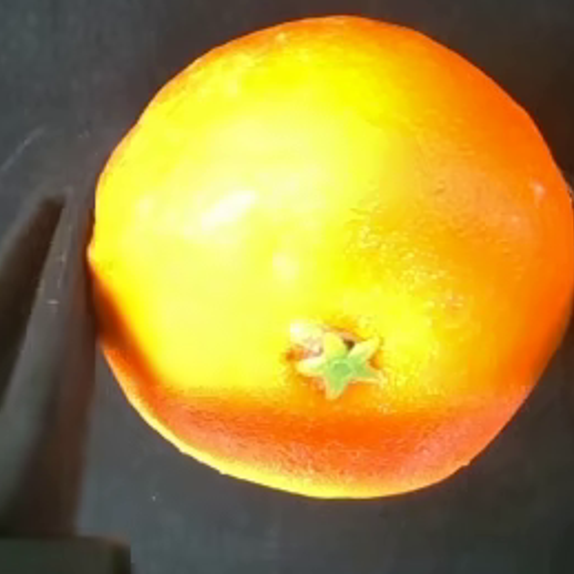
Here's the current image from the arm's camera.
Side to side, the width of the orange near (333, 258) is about 6.7cm.
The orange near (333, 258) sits 8.7cm from the camera.
